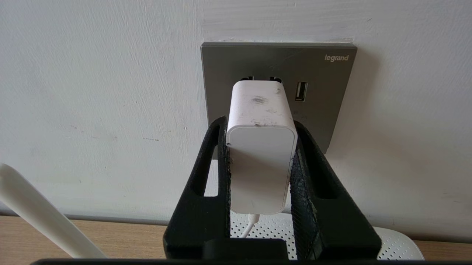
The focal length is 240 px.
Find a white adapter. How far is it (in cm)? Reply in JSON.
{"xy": [261, 166], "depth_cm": 11.1}
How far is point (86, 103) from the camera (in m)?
0.169
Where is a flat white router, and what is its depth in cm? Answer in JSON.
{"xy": [398, 246], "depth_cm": 19.7}
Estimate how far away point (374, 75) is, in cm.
14.0
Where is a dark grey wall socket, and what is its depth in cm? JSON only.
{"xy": [324, 91], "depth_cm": 14.0}
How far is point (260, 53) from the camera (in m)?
0.129
